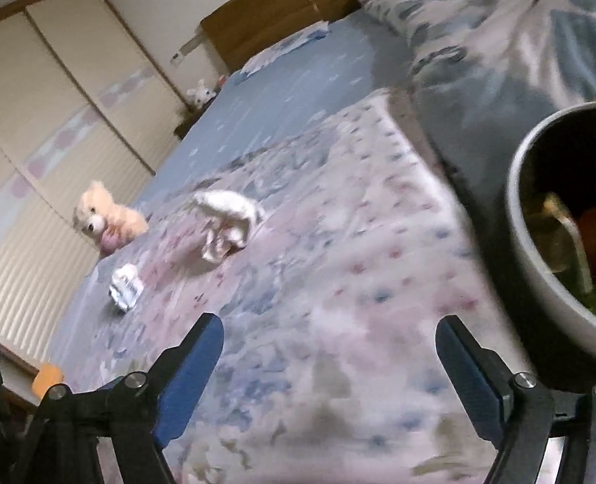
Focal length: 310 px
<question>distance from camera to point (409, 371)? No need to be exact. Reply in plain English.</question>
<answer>That's 5 inches.</answer>
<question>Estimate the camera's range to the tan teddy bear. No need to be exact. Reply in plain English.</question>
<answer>24 inches from the camera.</answer>
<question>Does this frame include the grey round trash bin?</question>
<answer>Yep.</answer>
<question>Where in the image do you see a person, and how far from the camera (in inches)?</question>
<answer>I can't spot any person.</answer>
